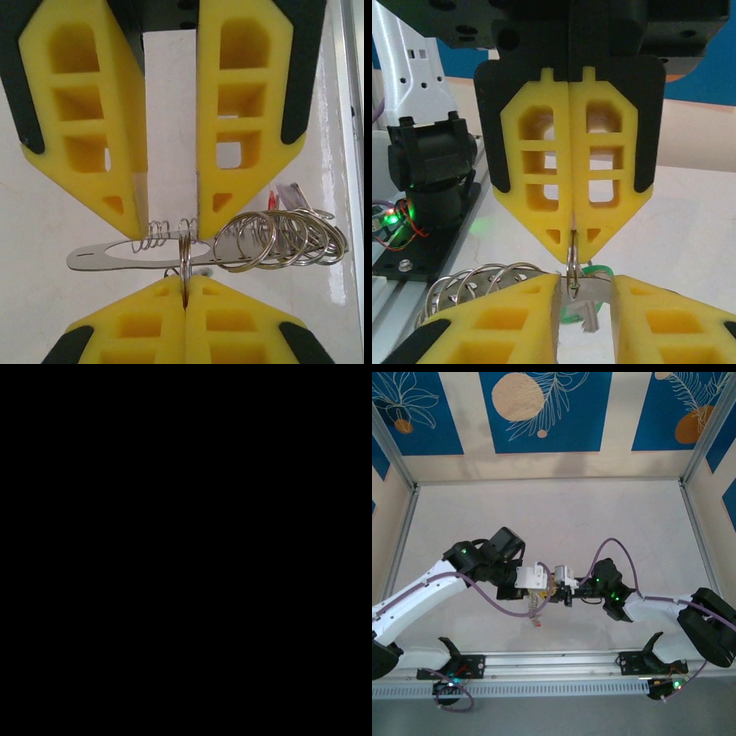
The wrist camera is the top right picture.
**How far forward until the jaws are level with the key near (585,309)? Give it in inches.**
0.3 in.

